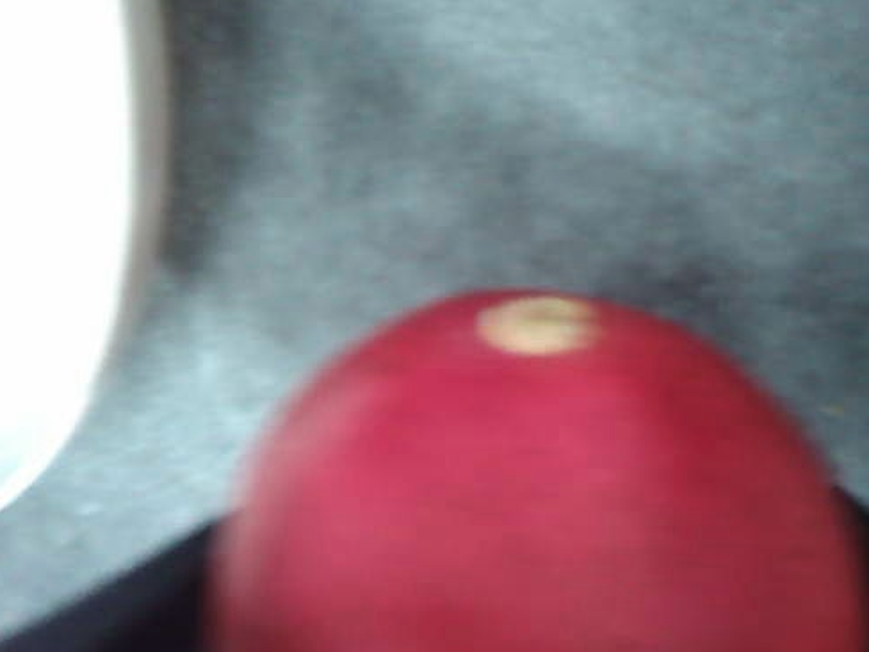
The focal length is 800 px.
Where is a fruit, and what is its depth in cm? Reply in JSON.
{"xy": [533, 529], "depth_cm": 7.1}
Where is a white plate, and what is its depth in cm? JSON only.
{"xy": [61, 48], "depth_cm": 14.0}
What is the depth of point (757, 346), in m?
0.12
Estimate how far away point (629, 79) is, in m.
0.12
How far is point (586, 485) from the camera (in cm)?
7.3
